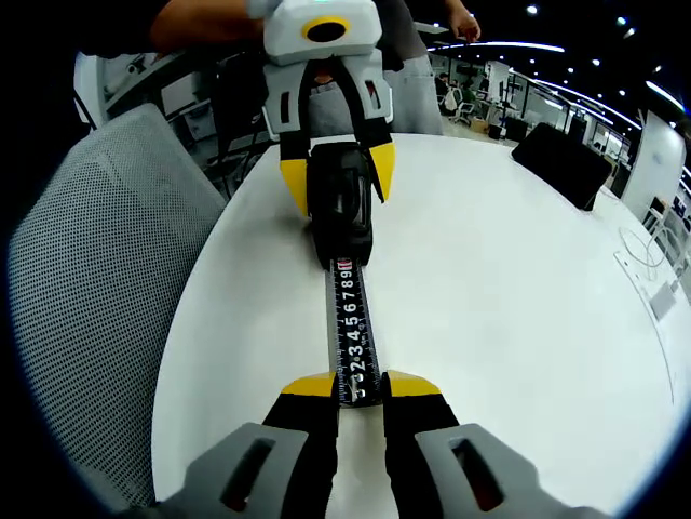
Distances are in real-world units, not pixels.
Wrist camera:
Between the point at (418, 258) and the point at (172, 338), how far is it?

8.7 in

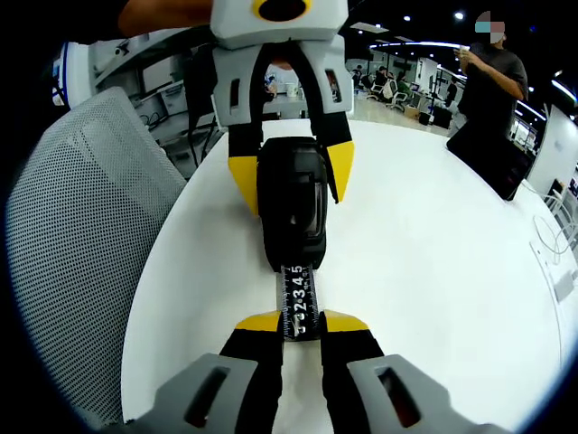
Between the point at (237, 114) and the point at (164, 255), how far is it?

5.9 in

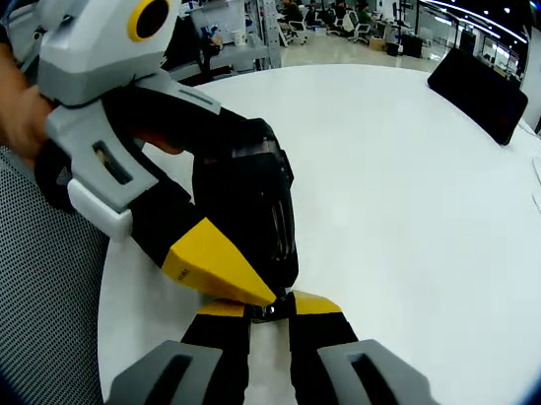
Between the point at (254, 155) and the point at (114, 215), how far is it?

2.4 in

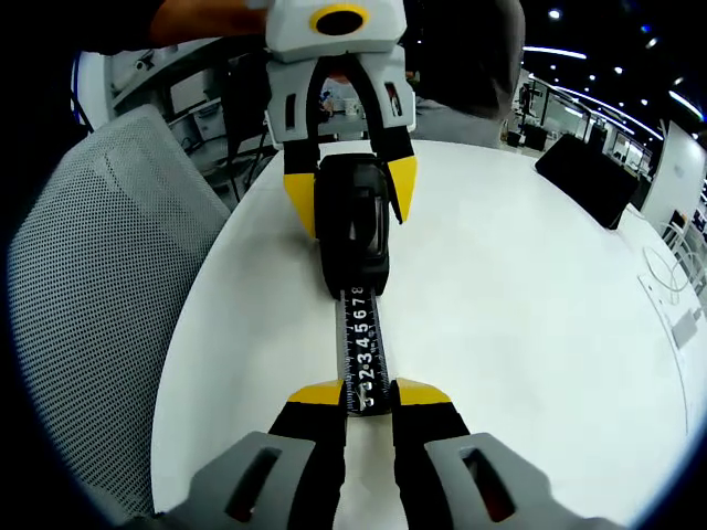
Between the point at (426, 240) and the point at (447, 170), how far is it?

7.6 in

